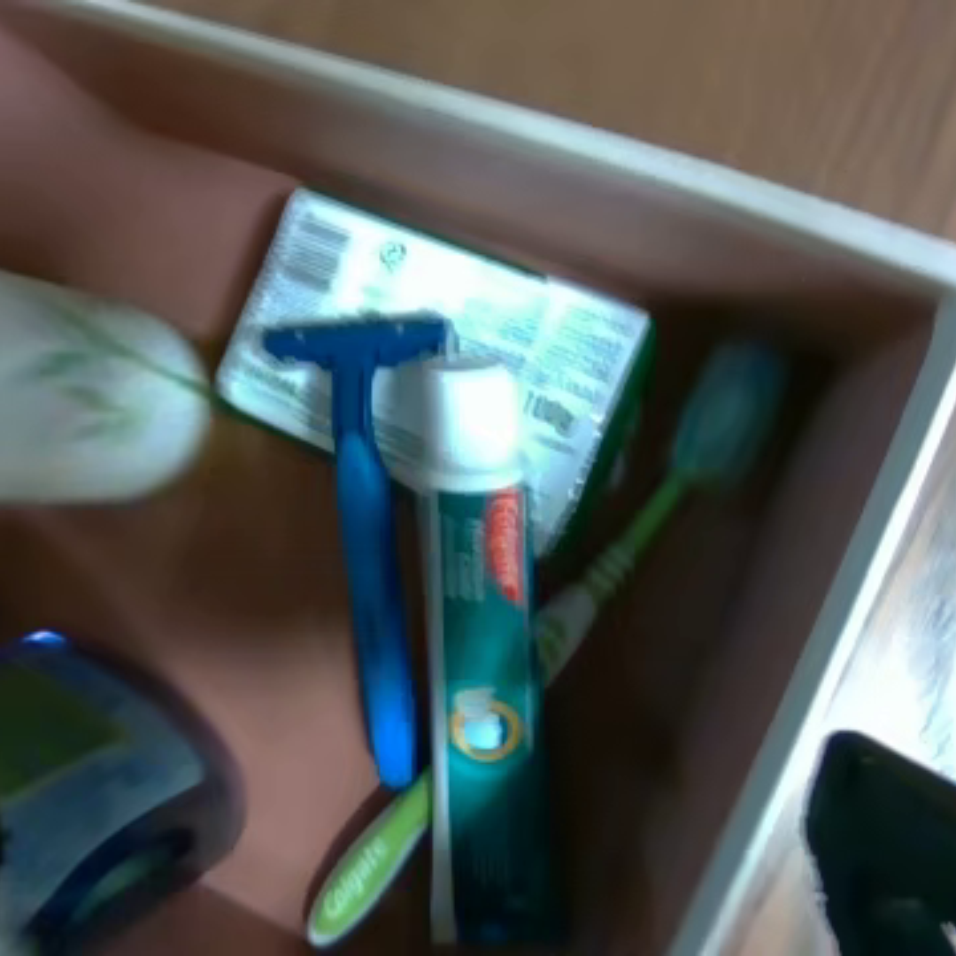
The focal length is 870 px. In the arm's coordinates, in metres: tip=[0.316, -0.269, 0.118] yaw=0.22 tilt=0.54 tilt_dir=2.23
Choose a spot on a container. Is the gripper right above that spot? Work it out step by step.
Container: at (75, 144)
Spot straight below the gripper: (486, 650)
Gap right in the picture ≈ -0.108 m
Gap up in the picture ≈ 0.122 m
Picture right, in the arm's axes = (cos(yaw), sin(yaw)) = (cos(0.22), sin(0.22)) = (0.976, 0.218)
Picture up, in the arm's axes = (-sin(yaw), cos(yaw)) = (-0.218, 0.976)
Move = gap right × picture right + gap up × picture up = -0.108 × (0.976, 0.218) + 0.122 × (-0.218, 0.976) = (-0.132, 0.096) m
Goal = tip + move = (0.316, -0.269) + (-0.132, 0.096) = (0.184, -0.173) m
Length of the move = √((-0.132)² + 0.096²) = 0.163 m
Lined up (within 0.02 m)? 0.163 ≥ 0.02, so no
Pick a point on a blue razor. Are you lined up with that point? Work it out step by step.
Blue razor: at (365, 346)
Spot straight below the gripper: (486, 650)
Gap right in the picture ≈ -0.027 m
Gap up in the picture ≈ 0.066 m
Picture right, in the arm's axes = (cos(yaw), sin(yaw)) = (cos(0.22), sin(0.22)) = (0.976, 0.218)
Picture up, in the arm's axes = (-sin(yaw), cos(yaw)) = (-0.218, 0.976)
Move = gap right × picture right + gap up × picture up = -0.027 × (0.976, 0.218) + 0.066 × (-0.218, 0.976) = (-0.041, 0.059) m
Goal = tip + move = (0.316, -0.269) + (-0.041, 0.059) = (0.275, -0.210) m
Length of the move = √((-0.041)² + 0.059²) = 0.072 m
Lined up (within 0.02 m)? 0.072 ≥ 0.02, so no
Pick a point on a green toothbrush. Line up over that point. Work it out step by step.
Green toothbrush: at (736, 394)
Spot straight below the gripper: (486, 650)
Gap right in the picture ≈ 0.053 m
Gap up in the picture ≈ 0.056 m
Picture right, in the arm's axes = (cos(yaw), sin(yaw)) = (cos(0.22), sin(0.22)) = (0.976, 0.218)
Picture up, in the arm's axes = (-sin(yaw), cos(yaw)) = (-0.218, 0.976)
Move = gap right × picture right + gap up × picture up = 0.053 × (0.976, 0.218) + 0.056 × (-0.218, 0.976) = (0.040, 0.066) m
Goal = tip + move = (0.316, -0.269) + (0.040, 0.066) = (0.356, -0.203) m
Length of the move = √(0.040² + 0.066²) = 0.077 m
Lined up already (within 0.02 m)? 0.077 ≥ 0.02, so no
